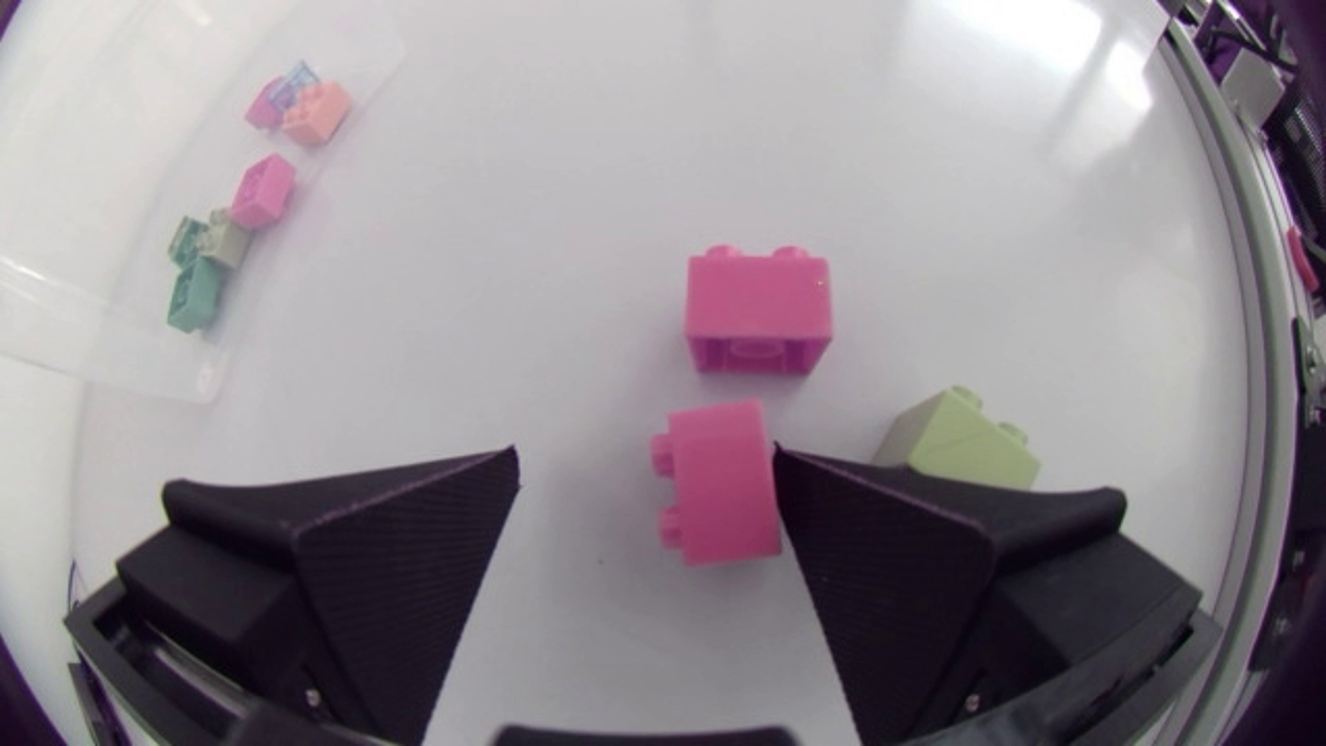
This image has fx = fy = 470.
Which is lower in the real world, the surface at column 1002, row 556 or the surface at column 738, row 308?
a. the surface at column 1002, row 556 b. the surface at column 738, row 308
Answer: b
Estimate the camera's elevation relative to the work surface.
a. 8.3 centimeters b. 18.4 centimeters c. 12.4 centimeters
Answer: c
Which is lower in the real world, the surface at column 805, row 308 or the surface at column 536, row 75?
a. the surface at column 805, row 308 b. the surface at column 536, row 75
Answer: b
